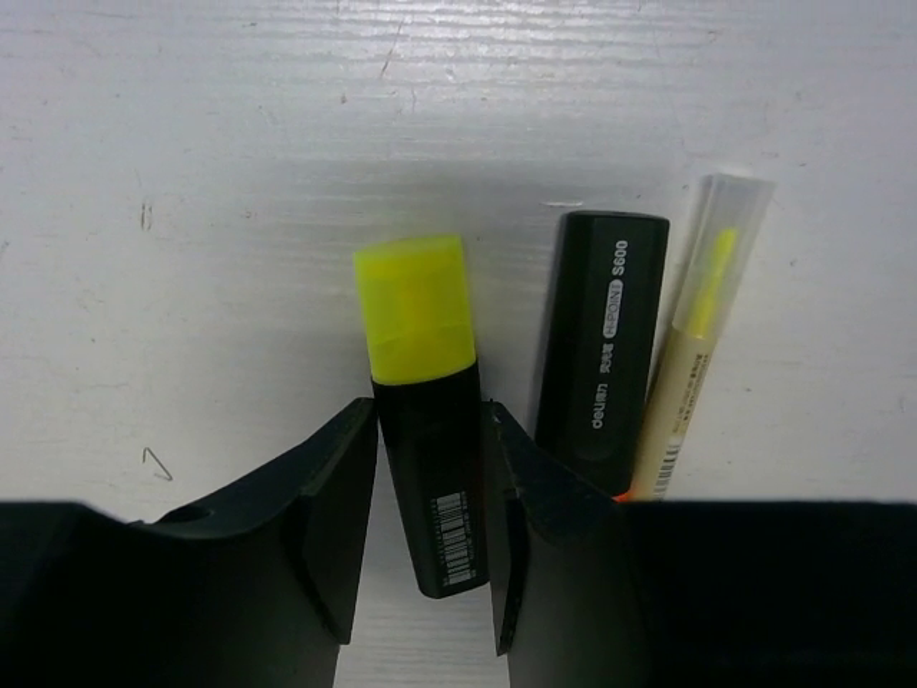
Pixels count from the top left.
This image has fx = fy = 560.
**Is the yellow cap at (411, 287) less than 7 centimeters away from the gripper tips or not?
A) Yes
B) No**
A)

**Give the along-axis distance from the fingertip plane to the yellow highlighter at (737, 201).
A) 3.1 centimeters
B) 6.6 centimeters**
A)

**Estimate how far the yellow highlighter at (737, 201) sits to the left or right of the gripper tips.
A) 7.5 centimeters left
B) 7.5 centimeters right**
B)

